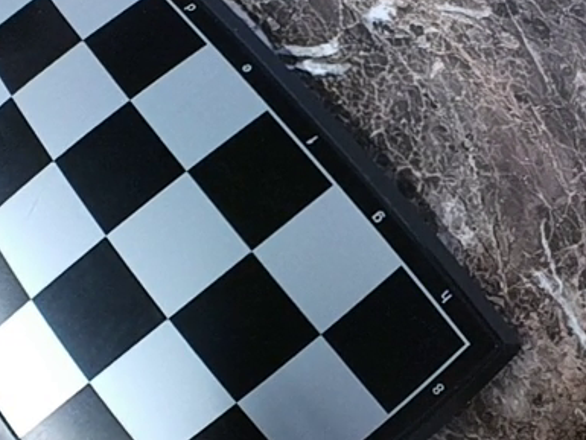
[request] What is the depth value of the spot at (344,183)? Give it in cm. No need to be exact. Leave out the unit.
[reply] 16
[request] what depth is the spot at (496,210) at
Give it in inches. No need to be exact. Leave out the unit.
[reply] 7
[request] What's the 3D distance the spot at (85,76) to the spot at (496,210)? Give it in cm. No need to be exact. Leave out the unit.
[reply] 15
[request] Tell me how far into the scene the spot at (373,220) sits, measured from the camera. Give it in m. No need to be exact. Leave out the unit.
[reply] 0.16
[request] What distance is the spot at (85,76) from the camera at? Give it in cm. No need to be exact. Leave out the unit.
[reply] 16
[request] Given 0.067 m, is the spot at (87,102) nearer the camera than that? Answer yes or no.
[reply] no
